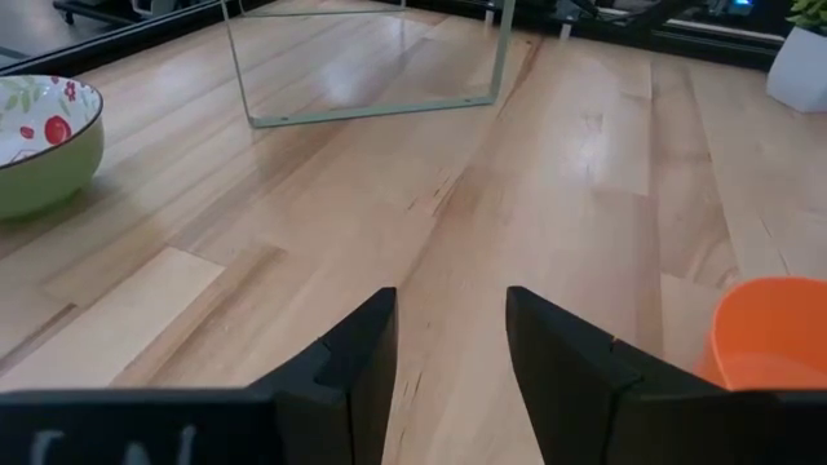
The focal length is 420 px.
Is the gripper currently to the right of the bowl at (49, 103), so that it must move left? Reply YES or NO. YES
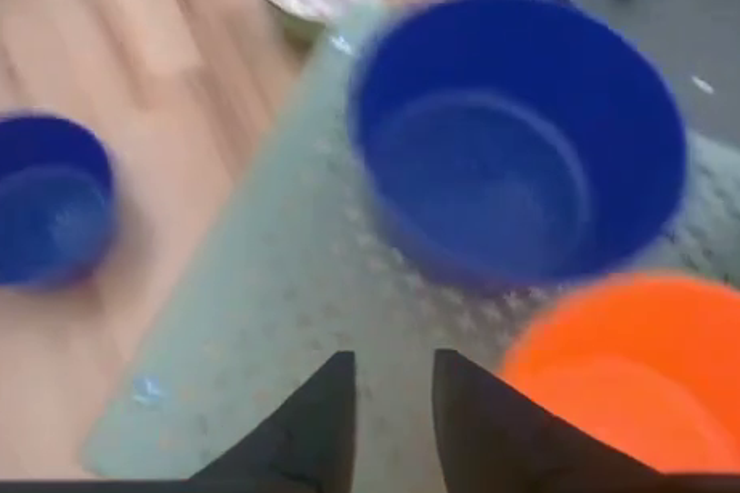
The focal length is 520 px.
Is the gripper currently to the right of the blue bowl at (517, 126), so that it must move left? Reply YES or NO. NO
